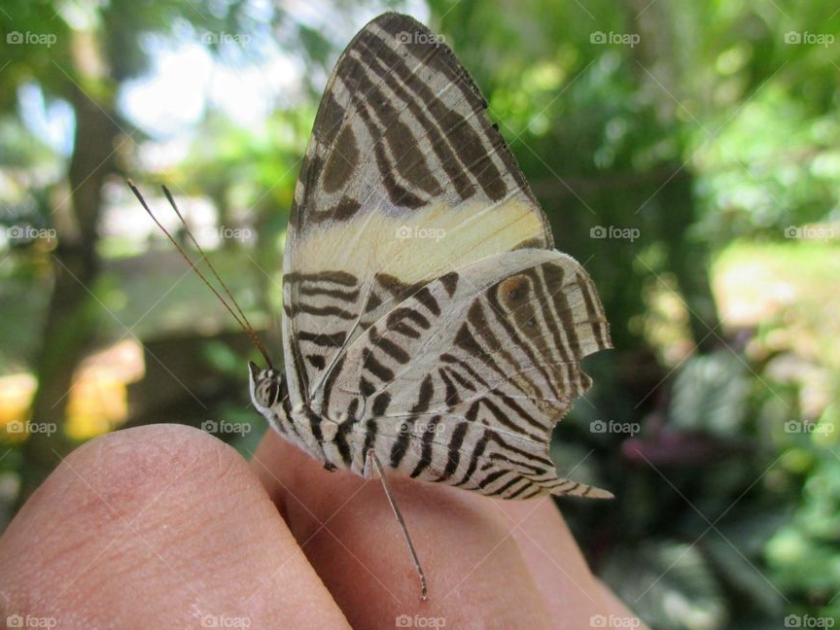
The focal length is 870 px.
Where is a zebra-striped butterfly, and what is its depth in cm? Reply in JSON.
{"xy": [424, 285], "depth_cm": 6.7}
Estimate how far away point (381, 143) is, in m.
0.066
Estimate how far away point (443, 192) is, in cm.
6.8
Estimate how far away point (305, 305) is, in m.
0.066
